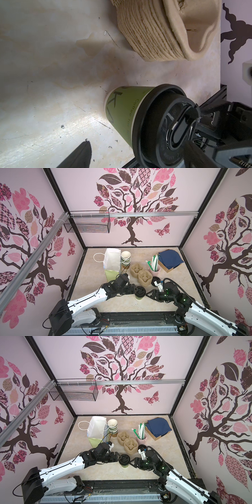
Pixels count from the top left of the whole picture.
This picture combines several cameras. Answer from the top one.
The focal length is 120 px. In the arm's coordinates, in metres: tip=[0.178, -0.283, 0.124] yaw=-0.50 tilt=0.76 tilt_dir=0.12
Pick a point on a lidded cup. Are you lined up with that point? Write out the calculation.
Lidded cup: pixel (130, 112)
Going straight down, the gripper lands at: (88, 112)
Offset right in the picture ≈ 0.015 m
Offset up in the picture ≈ 0.018 m
Picture right, in the arm's axes = (cos(yaw), sin(yaw)) = (cos(-0.50), sin(-0.50)) = (0.878, -0.479)
Picture up, in the arm's axes = (-sin(yaw), cos(yaw)) = (0.479, 0.878)
Move = offset right × picture right + offset up × picture up = 0.015 × (0.878, -0.479) + 0.018 × (0.479, 0.878) = (0.022, 0.009) m
New position = tip + move = (0.178, -0.283) + (0.022, 0.009) = (0.200, -0.274) m
Length of the move = √(0.022² + 0.009²) = 0.024 m
Lined up (within 0.02 m)? 0.024 ≥ 0.02, so no
